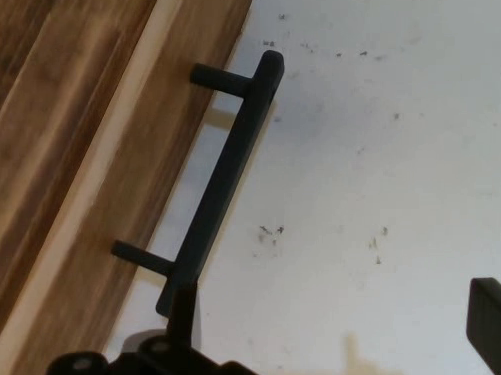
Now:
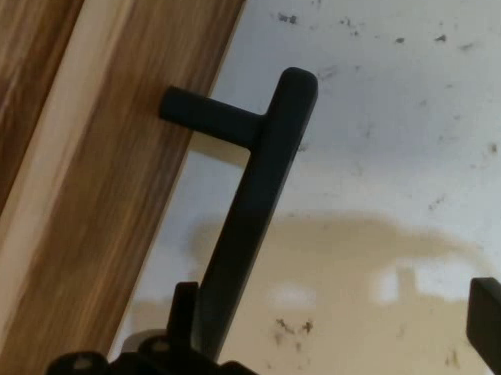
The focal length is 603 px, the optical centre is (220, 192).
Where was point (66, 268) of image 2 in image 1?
[136, 151]
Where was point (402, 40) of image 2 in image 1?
[340, 55]
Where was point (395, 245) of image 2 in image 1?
[336, 176]
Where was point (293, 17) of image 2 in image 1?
[272, 42]
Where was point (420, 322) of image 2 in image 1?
[351, 222]
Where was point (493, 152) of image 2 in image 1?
[395, 119]
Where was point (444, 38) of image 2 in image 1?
[365, 53]
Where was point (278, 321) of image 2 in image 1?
[261, 227]
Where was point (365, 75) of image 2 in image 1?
[317, 75]
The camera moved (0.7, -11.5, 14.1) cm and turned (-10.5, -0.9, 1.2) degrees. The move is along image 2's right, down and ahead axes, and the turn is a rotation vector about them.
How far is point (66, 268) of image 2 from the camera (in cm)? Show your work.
Match in image 1: (136, 151)
Lens distortion: small
With the camera's turn undone = (136, 151) rotated by (10.5, 0.9, -1.2) degrees = (141, 39)
Shift in y = 39 - 268 = -229 px
Pixels from centre = 39 - 192 = -153 px
Depth = (focal length × move down - pixels from centre × move ahead) / shift = (603 × (-11.5) - (-153) × 14.1) / (-229) = (-6934.5 - (-2157.3)) / (-229) = -4777.2 / (-229) = 20.9 cm
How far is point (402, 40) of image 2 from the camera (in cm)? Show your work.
Match in image 1: (340, 55)
Lens distortion: small
With the camera's turn undone = (340, 55) rotated by (10.5, 0.9, -1.2) degrees = (353, -71)
Shift in y = -71 - 40 = -111 px
Pixels from centre = -71 - 192 = -263 px
Depth = (focal length × move down - pixels from centre × move ahead) / shift = (603 × (-11.5) - (-263) × 14.1) / (-111) = (-6934.5 - (-3708.3)) / (-111) = -3226.2 / (-111) = 29.1 cm
